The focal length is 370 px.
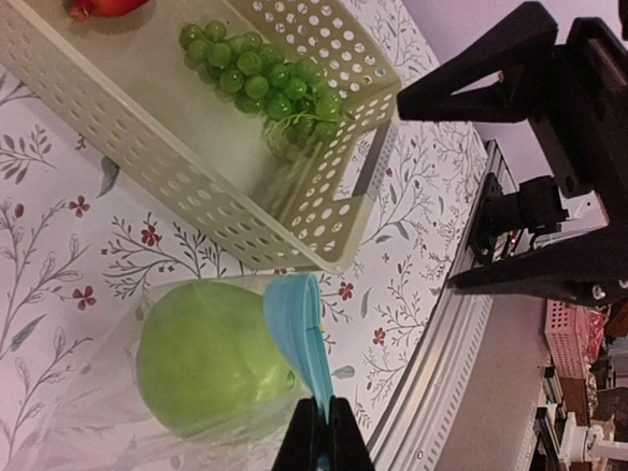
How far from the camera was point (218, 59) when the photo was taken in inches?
9.42

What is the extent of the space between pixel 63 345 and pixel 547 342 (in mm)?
912

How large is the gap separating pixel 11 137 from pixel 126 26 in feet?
0.39

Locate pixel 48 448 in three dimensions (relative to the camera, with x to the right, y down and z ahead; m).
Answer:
(-0.153, 0.123, 0.148)

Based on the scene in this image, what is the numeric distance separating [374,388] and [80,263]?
273 millimetres

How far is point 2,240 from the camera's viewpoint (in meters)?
0.16

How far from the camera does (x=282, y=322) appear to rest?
0.333 feet

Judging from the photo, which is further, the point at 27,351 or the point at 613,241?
the point at 27,351

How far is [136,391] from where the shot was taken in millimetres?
194

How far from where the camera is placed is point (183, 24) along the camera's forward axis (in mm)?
253

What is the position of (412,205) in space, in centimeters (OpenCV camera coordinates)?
(11.6, -3.5, 42.3)

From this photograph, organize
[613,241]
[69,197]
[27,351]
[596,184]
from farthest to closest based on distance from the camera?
[69,197] → [27,351] → [596,184] → [613,241]

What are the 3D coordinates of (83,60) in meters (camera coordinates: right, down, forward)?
(-0.102, -0.076, 0.127)

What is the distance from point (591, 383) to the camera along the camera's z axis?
119.1 centimetres

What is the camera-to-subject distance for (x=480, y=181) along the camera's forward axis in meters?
0.59

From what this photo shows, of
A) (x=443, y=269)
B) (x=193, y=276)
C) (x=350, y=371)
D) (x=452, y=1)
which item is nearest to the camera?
(x=193, y=276)

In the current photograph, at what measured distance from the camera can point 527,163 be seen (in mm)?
701

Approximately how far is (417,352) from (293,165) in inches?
9.54

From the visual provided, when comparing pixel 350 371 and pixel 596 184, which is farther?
pixel 350 371

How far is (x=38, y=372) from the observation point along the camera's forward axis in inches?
6.18

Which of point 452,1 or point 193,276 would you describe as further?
point 452,1

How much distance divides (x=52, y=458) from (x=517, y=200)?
62.1cm

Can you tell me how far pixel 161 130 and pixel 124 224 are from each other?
0.287 ft
